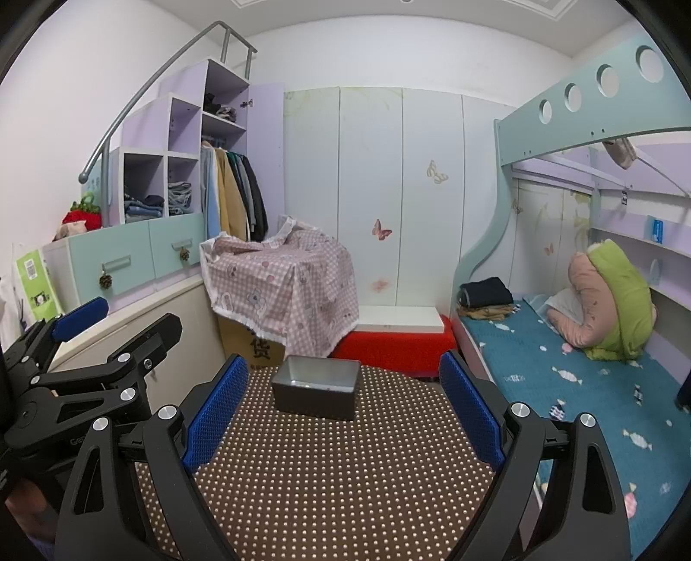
How far back from the tin seen at (316, 386) is point (281, 167) along the optical axis?
A) 60 centimeters
B) 115 centimeters
-> B
What distance is point (348, 235) from the camera at?
A) 53 centimeters
B) 95 centimeters
C) 170 centimeters
D) 302 centimeters
-> C
How far into the scene is point (544, 210), counting from the camera?
A) 23 centimeters
B) 139 centimeters
C) 41 centimeters
D) 76 centimeters
-> B
Which one's further back, point (149, 189) or point (368, 230)?
A) point (149, 189)
B) point (368, 230)
-> B
I'd like the distance from the camera to point (461, 203).
A) 152 centimeters
B) 315 centimeters
C) 105 centimeters
D) 219 centimeters
-> A
